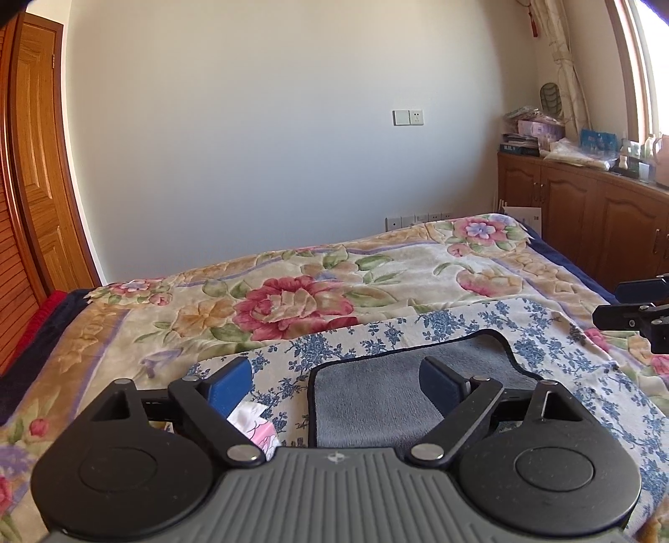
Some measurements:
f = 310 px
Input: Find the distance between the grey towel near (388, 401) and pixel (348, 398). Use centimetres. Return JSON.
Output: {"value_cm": 5.1}
